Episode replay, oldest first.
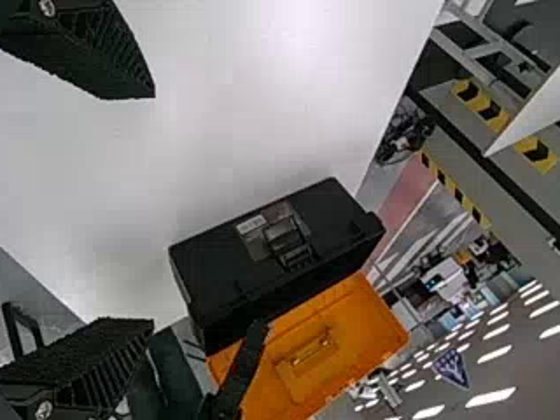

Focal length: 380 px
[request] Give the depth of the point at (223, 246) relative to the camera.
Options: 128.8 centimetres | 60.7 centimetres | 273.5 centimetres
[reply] 60.7 centimetres
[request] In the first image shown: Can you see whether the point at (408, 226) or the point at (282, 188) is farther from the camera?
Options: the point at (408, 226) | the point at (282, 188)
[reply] the point at (408, 226)
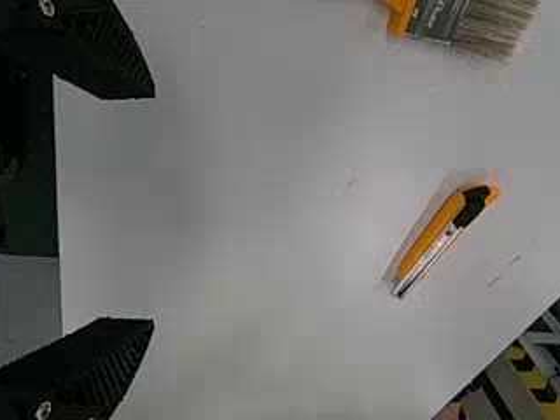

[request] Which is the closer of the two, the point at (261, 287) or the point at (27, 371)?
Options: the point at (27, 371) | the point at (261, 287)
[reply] the point at (27, 371)
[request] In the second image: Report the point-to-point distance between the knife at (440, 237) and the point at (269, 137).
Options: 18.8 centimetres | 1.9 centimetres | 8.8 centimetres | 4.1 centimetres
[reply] 18.8 centimetres
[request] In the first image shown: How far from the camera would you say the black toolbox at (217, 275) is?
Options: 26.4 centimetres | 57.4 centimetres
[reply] 57.4 centimetres
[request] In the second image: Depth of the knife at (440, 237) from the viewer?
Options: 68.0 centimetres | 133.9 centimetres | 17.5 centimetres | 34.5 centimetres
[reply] 34.5 centimetres
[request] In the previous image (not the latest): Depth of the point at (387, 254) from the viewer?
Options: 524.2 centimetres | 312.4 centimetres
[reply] 524.2 centimetres
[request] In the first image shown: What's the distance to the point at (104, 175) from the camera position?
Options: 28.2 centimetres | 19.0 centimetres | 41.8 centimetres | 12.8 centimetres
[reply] 41.8 centimetres
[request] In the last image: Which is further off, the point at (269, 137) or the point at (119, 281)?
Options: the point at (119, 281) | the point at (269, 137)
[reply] the point at (119, 281)
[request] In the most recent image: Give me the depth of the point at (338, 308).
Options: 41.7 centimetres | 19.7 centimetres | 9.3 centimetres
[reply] 41.7 centimetres
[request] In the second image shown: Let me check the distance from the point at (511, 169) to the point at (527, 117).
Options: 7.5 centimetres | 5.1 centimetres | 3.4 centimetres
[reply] 5.1 centimetres
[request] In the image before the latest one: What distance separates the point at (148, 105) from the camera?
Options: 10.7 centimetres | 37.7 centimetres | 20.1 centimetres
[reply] 37.7 centimetres
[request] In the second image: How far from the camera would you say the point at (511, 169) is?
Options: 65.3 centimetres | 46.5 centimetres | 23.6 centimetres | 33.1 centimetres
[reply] 33.1 centimetres
